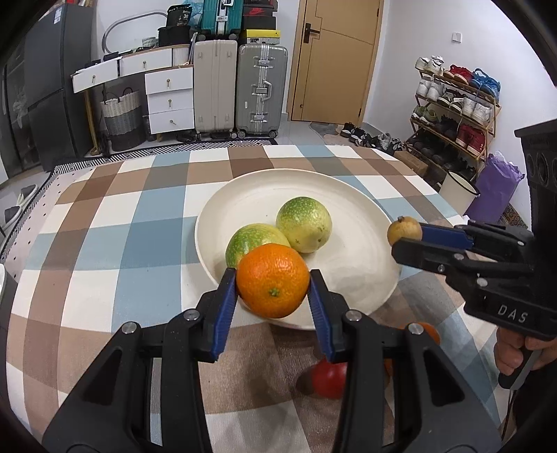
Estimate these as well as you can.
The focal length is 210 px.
Prompt: what depth is the cream plate seen at (x=355, y=279) at
Measure in cm.
Response: About 19 centimetres.

Prompt: distance camera the red fruit seen at (x=329, y=378)
Measure in cm.
Response: The red fruit seen at (x=329, y=378) sits about 10 centimetres away.

Prompt: distance from camera to the checked cloth seen at (x=104, y=251) in cm?
Response: Its depth is about 17 centimetres.

Prompt: With pixel (x=248, y=320) as zero, what's the depth of pixel (x=271, y=157) in cm?
Response: 21 centimetres farther.

Prompt: If you measured straight from the red fruit seen at (x=329, y=378) to pixel (x=123, y=109) with a ruler, what would you get in cm?
Response: It's about 209 centimetres.

Prompt: distance from the checked cloth seen at (x=104, y=251) to the cream plate seen at (x=355, y=279) in cm?
Response: Close to 26 centimetres.

Prompt: From the viewpoint of this shot, is pixel (x=215, y=346) under 3 centimetres away?
Response: No.

Prompt: How far is pixel (x=360, y=95) away from pixel (x=177, y=198) in cm?
Response: Around 303 centimetres, point to point.

